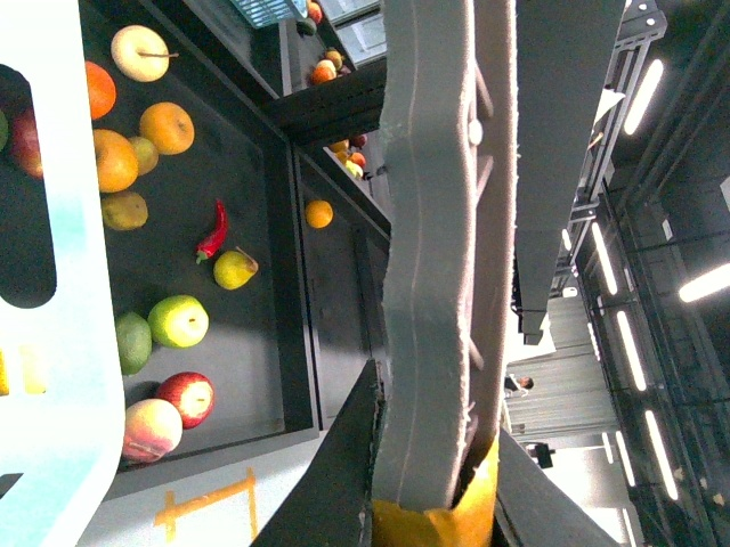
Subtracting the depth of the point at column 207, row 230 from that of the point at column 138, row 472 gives -308 mm.
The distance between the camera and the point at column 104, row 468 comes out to 202 mm.
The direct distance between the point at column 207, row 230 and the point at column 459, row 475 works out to 826 mm.
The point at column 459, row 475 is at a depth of 65 mm.
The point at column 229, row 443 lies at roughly 736 mm from the camera.
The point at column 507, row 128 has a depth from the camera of 65 mm.
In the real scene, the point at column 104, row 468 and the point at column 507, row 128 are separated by 221 mm, point to point.
